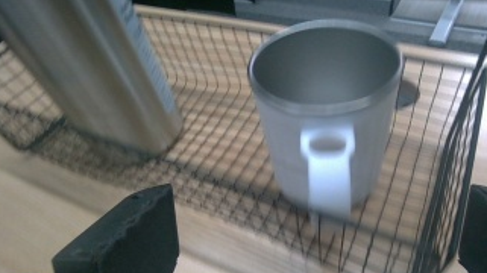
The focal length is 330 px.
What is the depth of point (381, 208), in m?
0.242
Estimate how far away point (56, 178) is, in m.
0.296
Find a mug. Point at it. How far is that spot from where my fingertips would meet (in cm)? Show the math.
Where the fingertips would meet: pixel (315, 199), depth: about 11.2 cm
Mug: pixel (325, 123), depth: about 16.4 cm
Forward = object depth - fingertip depth = 16.4 - 11.2 = 5.2 cm
Right of the fingertips: about 0.9 cm
Down from the fingertips: about -3.5 cm
Distance = sqrt(forward^2 + right^2 + down^2) = sqrt(5.2^2 + 0.9^2 + (-3.5)^2) = 6.3 cm
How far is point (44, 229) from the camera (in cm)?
26.3
